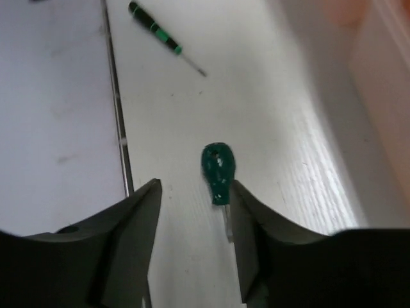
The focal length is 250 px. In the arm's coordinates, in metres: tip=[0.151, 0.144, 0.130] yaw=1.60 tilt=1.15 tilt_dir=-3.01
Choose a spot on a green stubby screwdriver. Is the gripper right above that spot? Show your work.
Green stubby screwdriver: at (217, 168)
Spot straight below the gripper: (219, 199)
Gap right in the picture ≈ -0.001 m
Gap up in the picture ≈ 0.028 m
Picture right, in the arm's axes = (cos(yaw), sin(yaw)) = (cos(1.60), sin(1.60)) = (-0.029, 1.000)
Picture up, in the arm's axes = (-sin(yaw), cos(yaw)) = (-1.000, -0.029)
Move = gap right × picture right + gap up × picture up = -0.001 × (-0.029, 1.000) + 0.028 × (-1.000, -0.029) = (-0.028, -0.002) m
Goal = tip + move = (0.151, 0.144) + (-0.028, -0.002) = (0.123, 0.142) m
Distance to move = √((-0.028)² + (-0.002)²) = 0.028 m
Lined up (within 0.02 m)? 0.028 ≥ 0.02, so no
